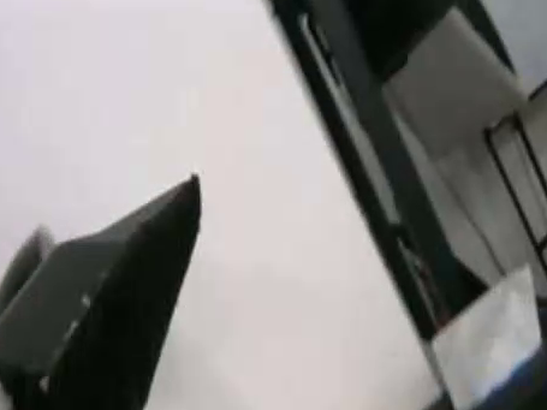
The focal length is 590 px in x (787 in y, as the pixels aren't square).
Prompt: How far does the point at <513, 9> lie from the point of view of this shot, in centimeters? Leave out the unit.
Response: 262.9

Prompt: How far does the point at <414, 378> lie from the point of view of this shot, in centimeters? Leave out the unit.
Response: 71.1

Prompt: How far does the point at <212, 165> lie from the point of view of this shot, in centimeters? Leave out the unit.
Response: 72.3

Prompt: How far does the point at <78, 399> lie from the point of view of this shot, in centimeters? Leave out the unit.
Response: 9.1

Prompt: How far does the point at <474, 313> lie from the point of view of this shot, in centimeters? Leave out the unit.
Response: 60.6

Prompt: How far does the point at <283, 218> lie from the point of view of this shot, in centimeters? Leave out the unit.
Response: 71.8

